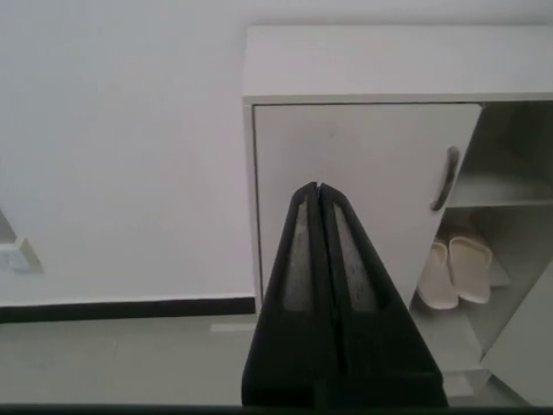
Prompt: So how far away from us is the shelf seen at (504,190) in this picture?
Response: The camera is 22.5in from the shelf seen at (504,190).

Prompt: If I'm looking through this camera, how far away is pixel (72,110)?
Response: It's 25.1in away.

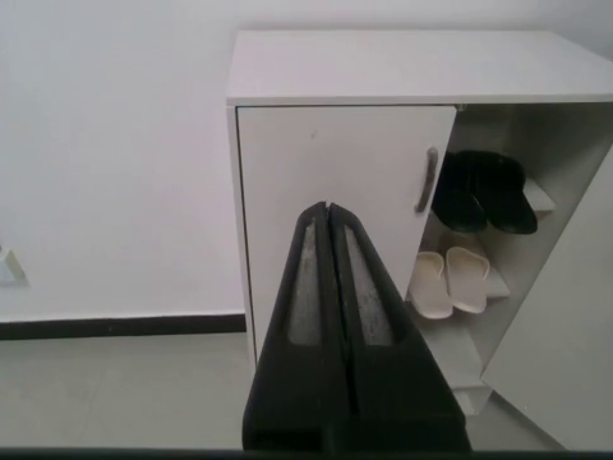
Prompt: So how far away from us is pixel (471,97) in this picture?
Response: The camera is 17.2in from pixel (471,97).

Prompt: If I'm looking through this camera, how far away is the black slippers seen at (487,205)?
Response: It's 24.4in away.

